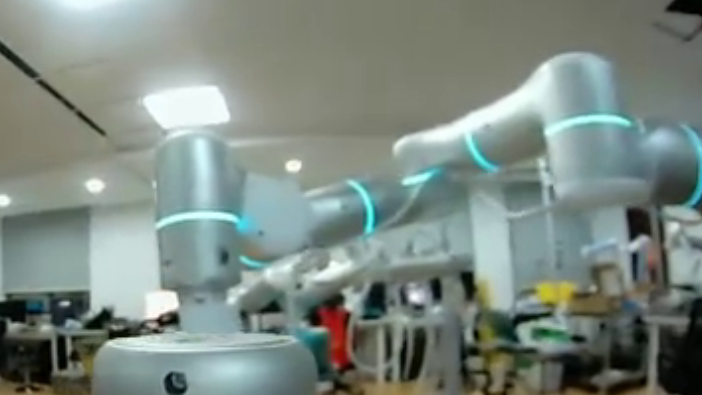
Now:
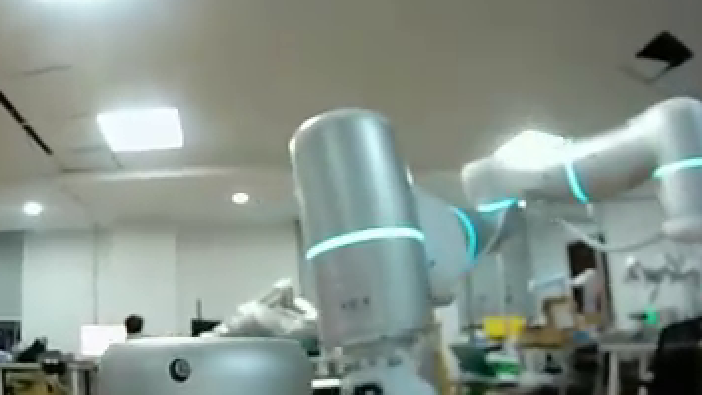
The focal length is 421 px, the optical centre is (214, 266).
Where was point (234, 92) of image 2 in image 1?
[268, 67]
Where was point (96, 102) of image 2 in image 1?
[137, 87]
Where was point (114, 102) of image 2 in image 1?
[154, 85]
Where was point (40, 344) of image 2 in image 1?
[107, 312]
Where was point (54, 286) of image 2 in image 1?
[121, 257]
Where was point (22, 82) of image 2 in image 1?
[67, 75]
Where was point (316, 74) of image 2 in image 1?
[343, 45]
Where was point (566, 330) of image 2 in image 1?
[612, 299]
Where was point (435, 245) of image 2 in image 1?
[262, 221]
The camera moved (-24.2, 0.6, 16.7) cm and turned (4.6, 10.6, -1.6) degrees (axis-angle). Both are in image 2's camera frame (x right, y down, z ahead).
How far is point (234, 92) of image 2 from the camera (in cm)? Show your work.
In image 1: (268, 67)
Lens distortion: too large to triangulate
Depth ≈ 267.8 cm
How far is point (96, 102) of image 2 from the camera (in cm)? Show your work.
In image 1: (137, 87)
Lens distortion: too large to triangulate
Depth ≈ 265.8 cm
